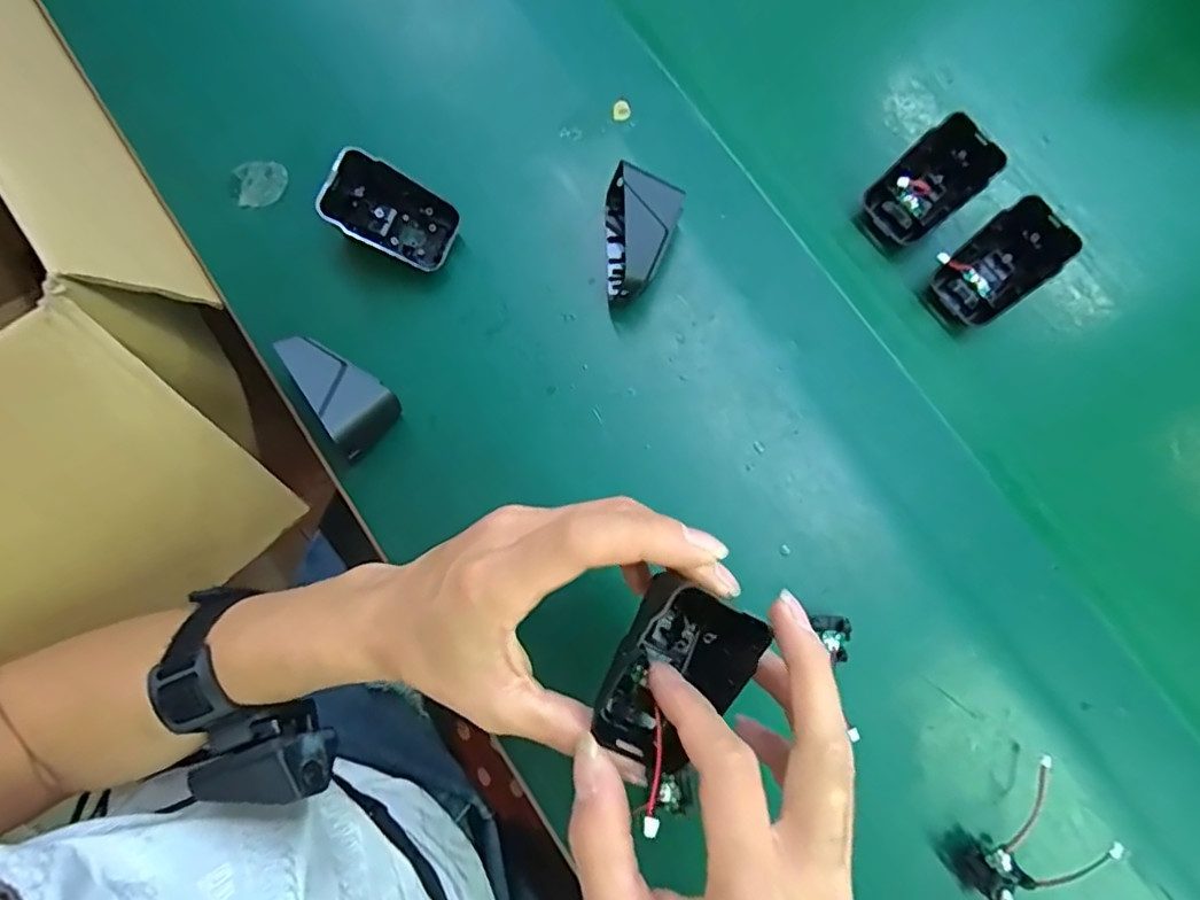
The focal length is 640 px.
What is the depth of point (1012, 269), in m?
0.340
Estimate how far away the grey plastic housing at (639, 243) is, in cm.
35.1
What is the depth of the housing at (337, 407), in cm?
34.2
